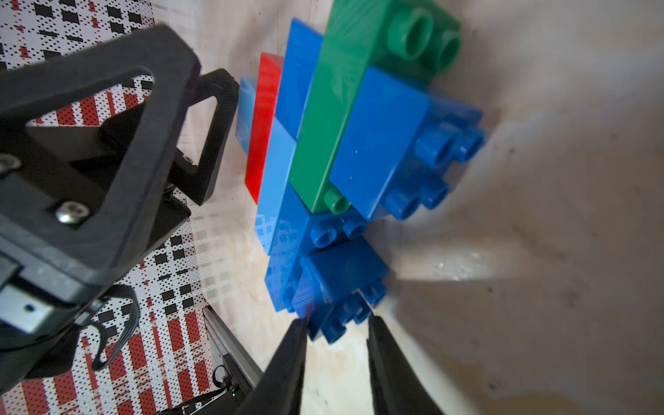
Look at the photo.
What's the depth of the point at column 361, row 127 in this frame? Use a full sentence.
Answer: The range from the camera to the point at column 361, row 127 is 6.3 centimeters.
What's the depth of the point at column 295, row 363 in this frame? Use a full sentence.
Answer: The range from the camera to the point at column 295, row 363 is 7.3 centimeters.
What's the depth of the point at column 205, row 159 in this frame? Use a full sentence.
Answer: The range from the camera to the point at column 205, row 159 is 15.1 centimeters.
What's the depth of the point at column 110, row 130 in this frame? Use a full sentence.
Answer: The range from the camera to the point at column 110, row 130 is 13.7 centimeters.
